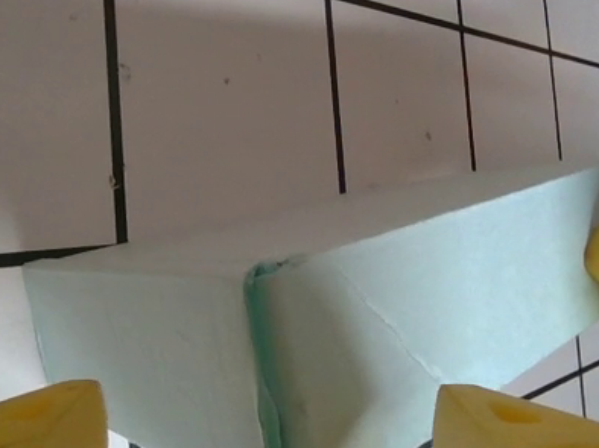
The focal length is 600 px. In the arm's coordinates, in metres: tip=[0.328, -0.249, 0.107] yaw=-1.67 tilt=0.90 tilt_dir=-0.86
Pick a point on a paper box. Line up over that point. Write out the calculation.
Paper box: pixel (274, 353)
Going straight down, the gripper lands at: (269, 412)
Error right in the image ≈ -0.003 m
Error up in the image ≈ 0.010 m
Image right, in the arm's axes = (cos(yaw), sin(yaw)) = (cos(-1.67), sin(-1.67)) = (-0.099, -0.995)
Image up, in the arm's axes = (-sin(yaw), cos(yaw)) = (0.995, -0.099)
Move = error right * image right + error up * image up = -0.003 * (-0.099, -0.995) + 0.010 * (0.995, -0.099) = (0.010, 0.002) m
Target = tip + move = (0.328, -0.249) + (0.010, 0.002) = (0.338, -0.247) m
Distance to move = sqrt(0.010^2 + 0.002^2) = 0.010 m
Lined up to begin with (within 0.02 m)? 0.010 < 0.02, so yes
